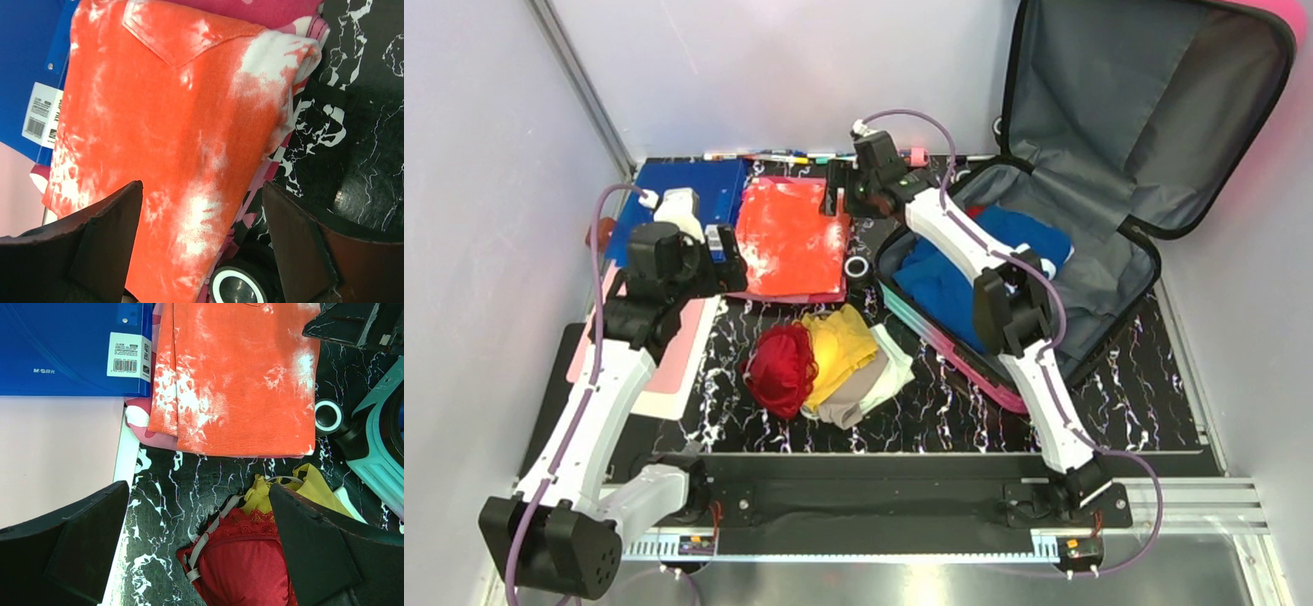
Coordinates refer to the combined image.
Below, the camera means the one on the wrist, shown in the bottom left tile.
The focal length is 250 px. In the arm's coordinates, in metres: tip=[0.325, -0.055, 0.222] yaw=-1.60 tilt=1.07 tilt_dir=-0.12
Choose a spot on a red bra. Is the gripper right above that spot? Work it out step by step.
Red bra: pixel (252, 562)
Where the gripper would land: (177, 499)
Offset right in the image ≈ 0.079 m
Offset up in the image ≈ -0.071 m
Image right, in the arm's axes = (cos(yaw), sin(yaw)) = (cos(-1.60), sin(-1.60)) = (-0.029, -1.000)
Image up, in the arm's axes = (-sin(yaw), cos(yaw)) = (1.000, -0.029)
Move = offset right × image right + offset up × image up = 0.079 × (-0.029, -1.000) + (-0.071) × (1.000, -0.029) = (-0.073, -0.077) m
Target = tip + move = (0.325, -0.055) + (-0.073, -0.077) = (0.252, -0.132) m
Distance to move = √((-0.073)² + (-0.077)²) = 0.106 m
Lined up (within 0.02 m)? 0.106 ≥ 0.02, so no
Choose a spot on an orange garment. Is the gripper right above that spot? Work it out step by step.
Orange garment: pixel (240, 379)
Where the gripper would land: (177, 499)
Offset right in the image ≈ 0.077 m
Offset up in the image ≈ 0.163 m
Image right, in the arm's axes = (cos(yaw), sin(yaw)) = (cos(-1.60), sin(-1.60)) = (-0.029, -1.000)
Image up, in the arm's axes = (-sin(yaw), cos(yaw)) = (1.000, -0.029)
Move = offset right × image right + offset up × image up = 0.077 × (-0.029, -1.000) + 0.163 × (1.000, -0.029) = (0.161, -0.082) m
Target = tip + move = (0.325, -0.055) + (0.161, -0.082) = (0.486, -0.137) m
Distance to move = √(0.161² + (-0.082)²) = 0.181 m
Lined up (within 0.02 m)? 0.181 ≥ 0.02, so no
